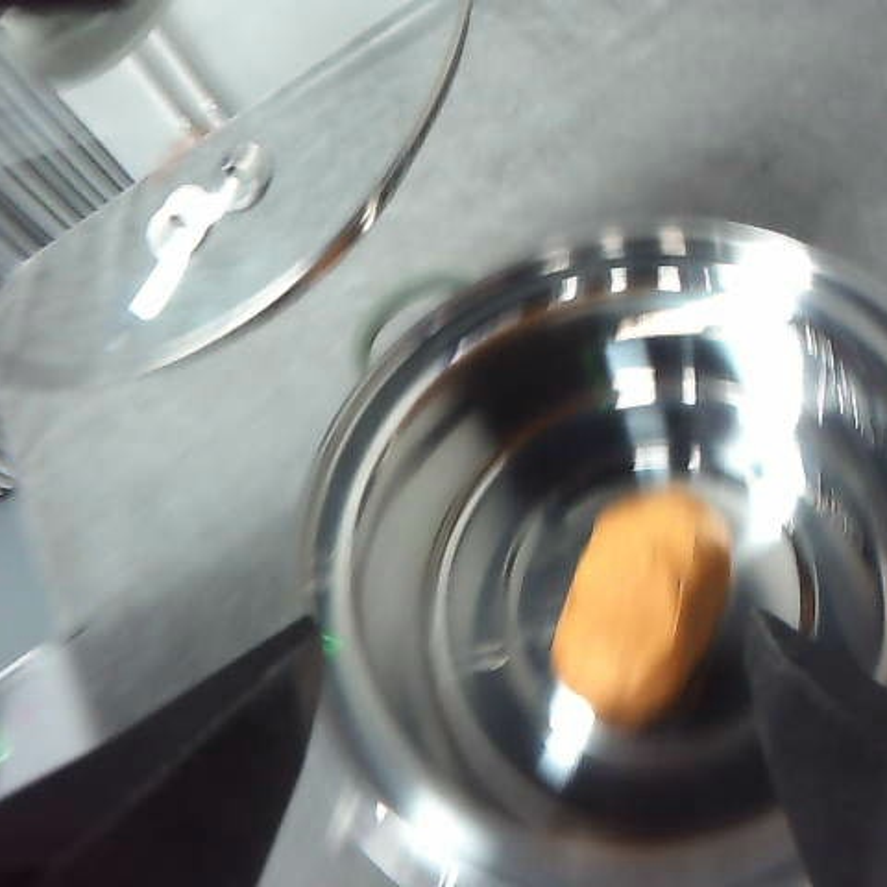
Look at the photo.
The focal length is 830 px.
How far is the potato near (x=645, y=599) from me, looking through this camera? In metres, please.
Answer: 0.296 metres
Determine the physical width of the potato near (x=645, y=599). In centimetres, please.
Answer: 5.8 centimetres
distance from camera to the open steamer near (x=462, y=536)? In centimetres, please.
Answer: 38.5 centimetres
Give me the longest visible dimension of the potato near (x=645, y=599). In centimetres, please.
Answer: 9.1 centimetres
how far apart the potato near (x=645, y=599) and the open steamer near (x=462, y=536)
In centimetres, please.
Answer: 11.6 centimetres
